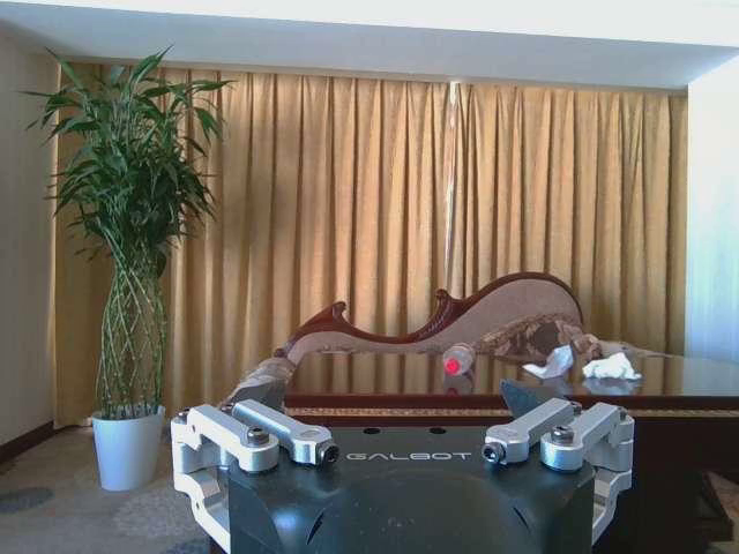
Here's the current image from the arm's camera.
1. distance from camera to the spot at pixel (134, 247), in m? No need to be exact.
Approximately 2.23 m.
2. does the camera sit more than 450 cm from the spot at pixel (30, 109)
No.
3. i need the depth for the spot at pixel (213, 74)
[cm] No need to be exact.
Approximately 291 cm.
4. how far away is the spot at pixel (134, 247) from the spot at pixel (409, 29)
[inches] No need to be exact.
Approximately 68 in.
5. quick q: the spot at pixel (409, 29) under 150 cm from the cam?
No.
